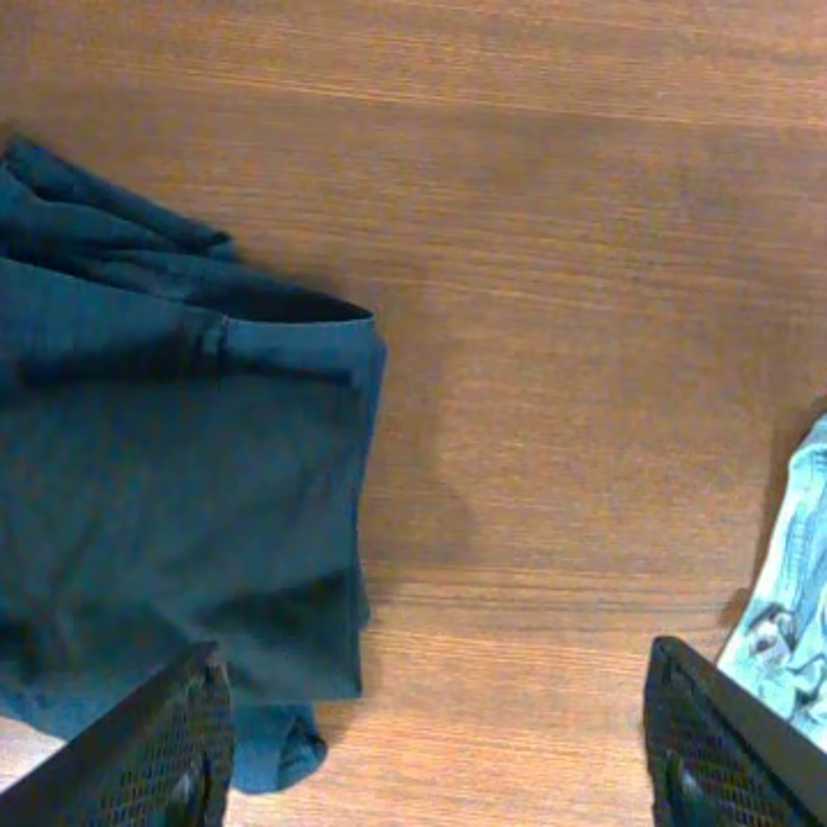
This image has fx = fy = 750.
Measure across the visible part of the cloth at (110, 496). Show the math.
Real size ≈ 24.9 cm
Endpoints: (13, 715), (226, 236)
Size in pixels = √((226 − 13)² + (715 − 236)²) = 524 px
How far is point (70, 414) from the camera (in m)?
0.321
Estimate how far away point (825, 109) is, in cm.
39.0
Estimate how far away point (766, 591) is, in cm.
37.8
